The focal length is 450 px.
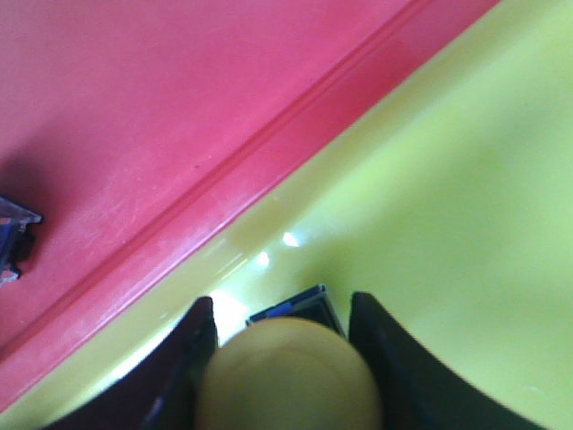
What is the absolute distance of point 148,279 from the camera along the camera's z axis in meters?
0.152

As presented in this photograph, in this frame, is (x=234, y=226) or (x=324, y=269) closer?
(x=234, y=226)

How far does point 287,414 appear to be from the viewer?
87 mm

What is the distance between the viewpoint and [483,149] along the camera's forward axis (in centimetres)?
17.0

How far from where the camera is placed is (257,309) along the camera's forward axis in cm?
18.0

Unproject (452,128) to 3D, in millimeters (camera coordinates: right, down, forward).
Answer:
(62, -32, 171)

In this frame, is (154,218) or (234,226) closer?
(234,226)

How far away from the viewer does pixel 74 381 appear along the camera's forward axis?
0.175 meters

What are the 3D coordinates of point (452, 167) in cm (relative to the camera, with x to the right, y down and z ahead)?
(6.2, -1.8, 17.1)

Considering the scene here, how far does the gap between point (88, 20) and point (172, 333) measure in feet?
0.495

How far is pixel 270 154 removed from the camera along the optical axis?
0.480ft

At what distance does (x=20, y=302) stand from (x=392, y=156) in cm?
16.3

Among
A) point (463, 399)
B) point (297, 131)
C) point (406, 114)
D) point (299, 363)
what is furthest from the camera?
point (406, 114)

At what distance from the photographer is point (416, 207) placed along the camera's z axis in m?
0.173

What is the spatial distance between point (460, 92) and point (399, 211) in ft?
0.162

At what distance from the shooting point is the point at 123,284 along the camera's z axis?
6.02 inches

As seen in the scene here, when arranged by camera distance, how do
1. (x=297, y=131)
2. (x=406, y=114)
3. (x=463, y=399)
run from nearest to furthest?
1. (x=463, y=399)
2. (x=297, y=131)
3. (x=406, y=114)

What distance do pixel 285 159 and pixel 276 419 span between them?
0.267ft

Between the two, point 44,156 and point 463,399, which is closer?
point 463,399

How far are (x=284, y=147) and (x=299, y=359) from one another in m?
0.074

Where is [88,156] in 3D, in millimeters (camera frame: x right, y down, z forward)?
(-81, -24, 187)

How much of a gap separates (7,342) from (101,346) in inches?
2.20

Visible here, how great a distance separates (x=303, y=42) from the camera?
174 mm
